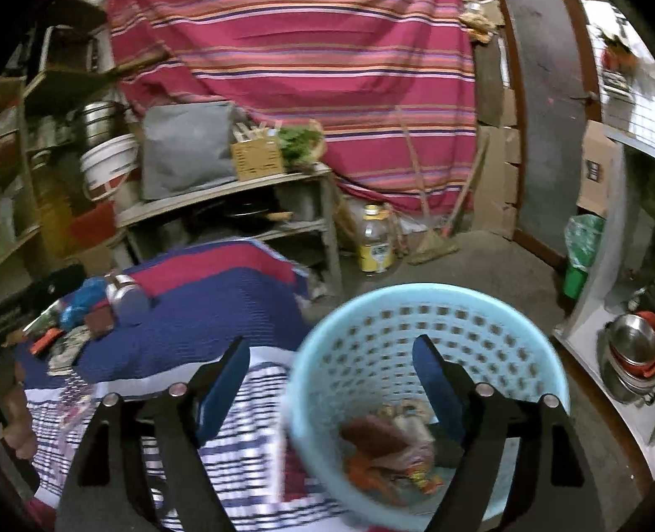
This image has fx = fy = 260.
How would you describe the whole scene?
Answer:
This is a crowded indoor space with shelves of pots and containers along the left and a bright pink striped cloth hanging at the back. In the foreground, two dark gripper jaws reach toward a cloth-covered surface holding small items and a light blue basket with a few things at the bottom. On the right are a grey door, a green bin and a low shelf with metal bowls.
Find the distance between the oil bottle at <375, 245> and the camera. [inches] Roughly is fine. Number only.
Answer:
43
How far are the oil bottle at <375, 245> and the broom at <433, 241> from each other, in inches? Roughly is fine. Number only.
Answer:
16
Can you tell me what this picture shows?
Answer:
It shows a cluttered room with a light blue plastic basket in front of a robot or hand-held gripper, next to a surface covered in patterned cloth, with shelves and a pink striped curtain behind.
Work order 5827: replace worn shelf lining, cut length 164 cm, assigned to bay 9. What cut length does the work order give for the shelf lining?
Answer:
164 cm
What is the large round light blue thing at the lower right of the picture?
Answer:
Basket
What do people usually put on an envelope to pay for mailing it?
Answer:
A postage stamp
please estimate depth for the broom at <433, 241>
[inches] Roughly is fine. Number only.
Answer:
50
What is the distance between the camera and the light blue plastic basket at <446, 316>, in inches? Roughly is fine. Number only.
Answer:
11
